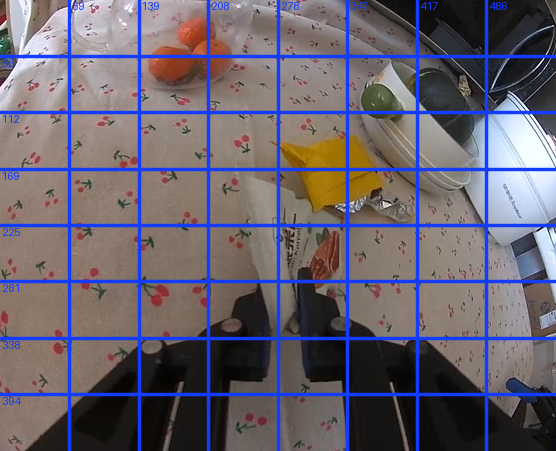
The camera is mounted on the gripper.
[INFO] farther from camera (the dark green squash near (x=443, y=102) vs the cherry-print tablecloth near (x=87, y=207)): The dark green squash
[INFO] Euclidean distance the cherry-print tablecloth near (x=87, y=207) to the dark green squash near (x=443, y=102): 12.6in
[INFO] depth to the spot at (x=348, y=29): 10.5in
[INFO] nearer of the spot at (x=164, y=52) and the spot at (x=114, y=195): The spot at (x=114, y=195)
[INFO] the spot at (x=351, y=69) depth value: 12.6in
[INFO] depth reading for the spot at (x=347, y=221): 7.8in
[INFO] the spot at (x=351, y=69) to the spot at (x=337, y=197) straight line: 10.6in
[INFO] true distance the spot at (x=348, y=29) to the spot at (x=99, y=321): 15.9in
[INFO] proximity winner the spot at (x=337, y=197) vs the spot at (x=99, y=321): The spot at (x=99, y=321)
